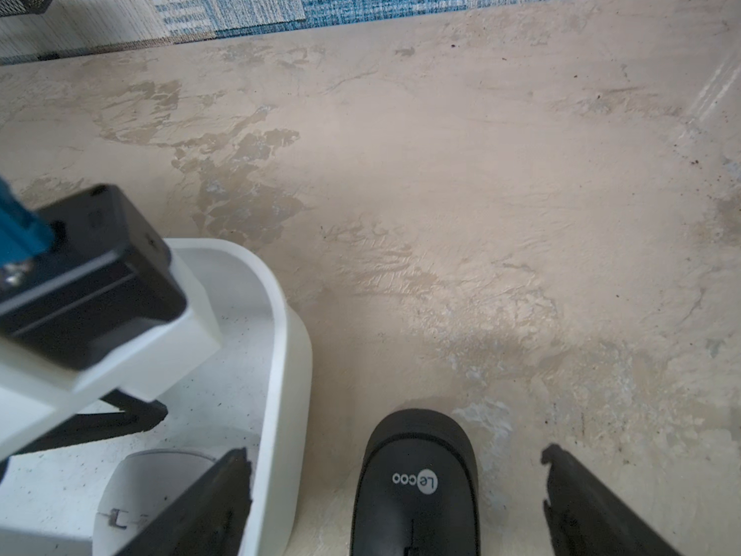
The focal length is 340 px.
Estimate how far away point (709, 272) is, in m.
0.214
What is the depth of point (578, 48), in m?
0.333
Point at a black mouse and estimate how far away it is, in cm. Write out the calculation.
Location: (414, 539)
Edge pixels: (356, 495), (476, 495)
Apparent size = 476 - 356 = 120 px
Actual size ≈ 5.6 cm
Depth = focal length × actual size / apparent size = 340 × 5.6 / 120 = 15.9 cm
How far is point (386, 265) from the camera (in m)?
0.245
